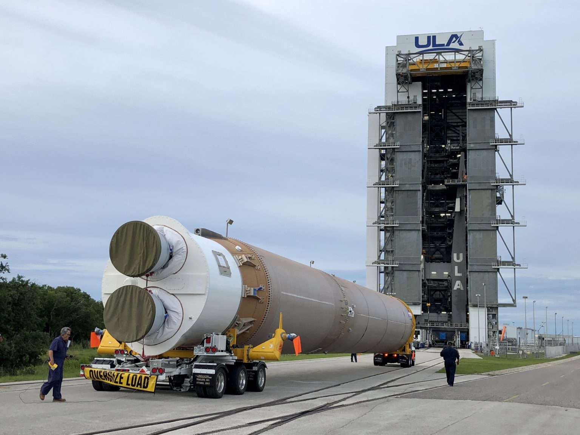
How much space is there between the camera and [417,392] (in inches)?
717

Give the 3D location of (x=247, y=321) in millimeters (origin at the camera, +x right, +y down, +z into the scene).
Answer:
(-1134, 2766, 15531)

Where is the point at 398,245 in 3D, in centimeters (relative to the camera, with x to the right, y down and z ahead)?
(1463, 380, 7869)

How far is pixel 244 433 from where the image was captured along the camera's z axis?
378 inches

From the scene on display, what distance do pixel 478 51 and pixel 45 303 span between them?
202ft

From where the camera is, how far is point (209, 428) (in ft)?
32.6

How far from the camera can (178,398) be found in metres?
13.9

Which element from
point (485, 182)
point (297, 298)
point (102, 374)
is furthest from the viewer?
point (485, 182)

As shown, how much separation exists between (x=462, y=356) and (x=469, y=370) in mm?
24084

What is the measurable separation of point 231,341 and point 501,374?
19.5 meters

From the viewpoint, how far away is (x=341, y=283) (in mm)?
23172

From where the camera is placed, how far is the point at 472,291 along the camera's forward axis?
7569cm

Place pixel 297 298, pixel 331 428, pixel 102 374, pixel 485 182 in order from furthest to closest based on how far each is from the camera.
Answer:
1. pixel 485 182
2. pixel 297 298
3. pixel 102 374
4. pixel 331 428

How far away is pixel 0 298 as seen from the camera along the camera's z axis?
25359 millimetres

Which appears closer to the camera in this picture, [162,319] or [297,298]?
[162,319]

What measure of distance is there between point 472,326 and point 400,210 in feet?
58.3

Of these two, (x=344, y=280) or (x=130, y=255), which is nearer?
(x=130, y=255)

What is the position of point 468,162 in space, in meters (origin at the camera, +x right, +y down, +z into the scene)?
(23.67, -7.31, 77.38)

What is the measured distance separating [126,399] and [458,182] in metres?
72.2

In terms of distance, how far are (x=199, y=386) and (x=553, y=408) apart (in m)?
9.10

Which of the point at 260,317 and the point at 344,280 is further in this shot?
the point at 344,280

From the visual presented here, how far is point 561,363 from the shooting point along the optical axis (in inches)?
2058

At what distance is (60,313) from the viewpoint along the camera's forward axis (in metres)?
51.2
